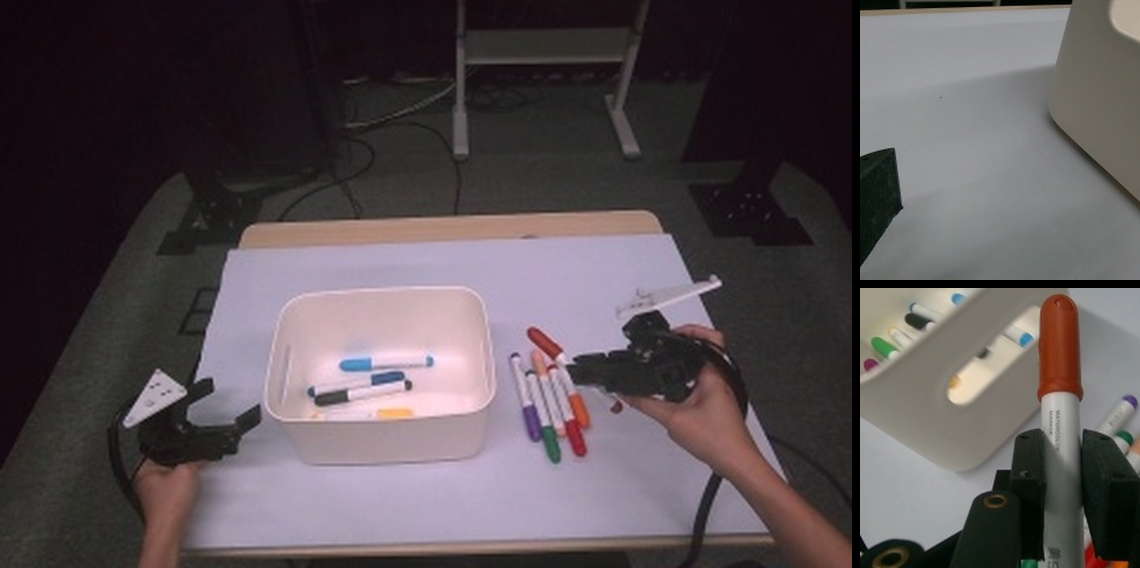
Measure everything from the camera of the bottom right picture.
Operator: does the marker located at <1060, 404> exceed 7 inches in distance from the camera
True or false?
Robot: False
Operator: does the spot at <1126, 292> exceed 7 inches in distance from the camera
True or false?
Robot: True
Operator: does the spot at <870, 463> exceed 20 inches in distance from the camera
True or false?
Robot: False
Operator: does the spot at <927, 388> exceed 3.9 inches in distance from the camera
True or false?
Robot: True
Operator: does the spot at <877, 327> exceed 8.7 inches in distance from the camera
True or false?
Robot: True
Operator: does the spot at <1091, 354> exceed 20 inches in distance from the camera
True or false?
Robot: False
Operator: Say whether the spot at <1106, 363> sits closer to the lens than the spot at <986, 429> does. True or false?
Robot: False
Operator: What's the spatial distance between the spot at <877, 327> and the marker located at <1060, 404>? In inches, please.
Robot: Looks like 13.8 inches.
